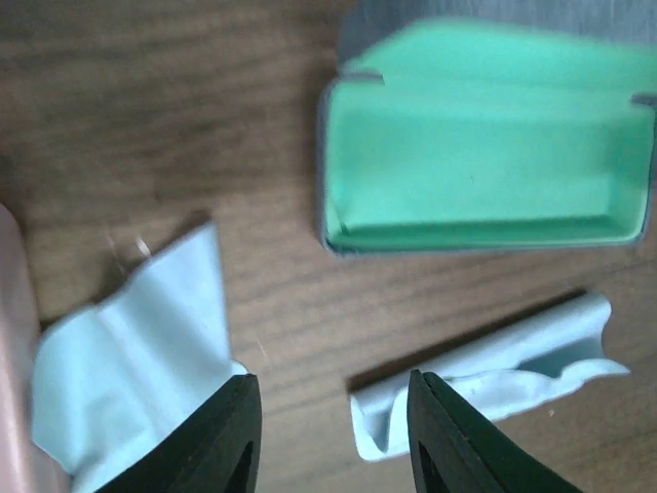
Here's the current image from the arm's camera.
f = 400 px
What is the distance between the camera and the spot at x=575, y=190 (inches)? Around 7.8 inches.
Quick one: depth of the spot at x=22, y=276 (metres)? Around 0.138 metres.
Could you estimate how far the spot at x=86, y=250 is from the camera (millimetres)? Around 147 millimetres.
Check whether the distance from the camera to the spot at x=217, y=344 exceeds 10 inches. No.
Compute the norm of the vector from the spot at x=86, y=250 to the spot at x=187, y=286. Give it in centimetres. Around 3.8 centimetres.
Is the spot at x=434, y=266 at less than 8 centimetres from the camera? No.
